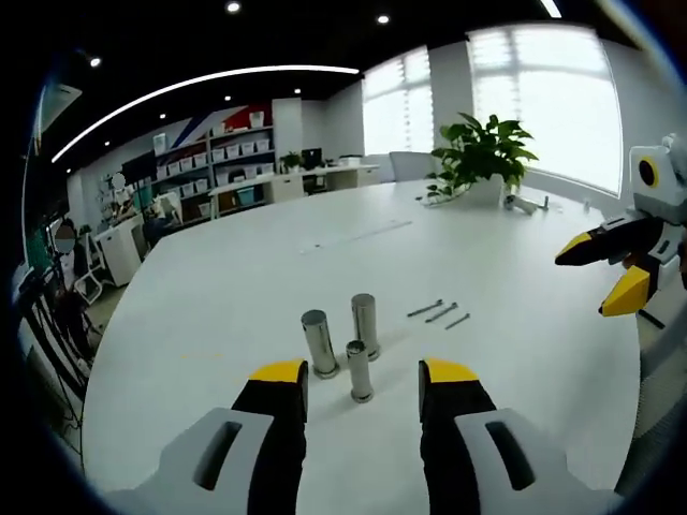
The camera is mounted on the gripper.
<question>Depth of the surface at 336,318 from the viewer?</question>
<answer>Around 10.2 in</answer>
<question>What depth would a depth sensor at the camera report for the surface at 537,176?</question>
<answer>Around 66.4 in</answer>
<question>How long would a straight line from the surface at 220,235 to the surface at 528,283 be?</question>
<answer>Around 29.9 in</answer>
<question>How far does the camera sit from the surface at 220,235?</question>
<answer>Around 23.4 in</answer>
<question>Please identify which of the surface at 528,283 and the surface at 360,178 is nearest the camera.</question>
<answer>The surface at 528,283</answer>
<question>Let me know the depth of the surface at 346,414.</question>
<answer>Around 5.9 in</answer>
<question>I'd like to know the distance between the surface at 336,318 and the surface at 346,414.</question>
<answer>Around 4.8 in</answer>
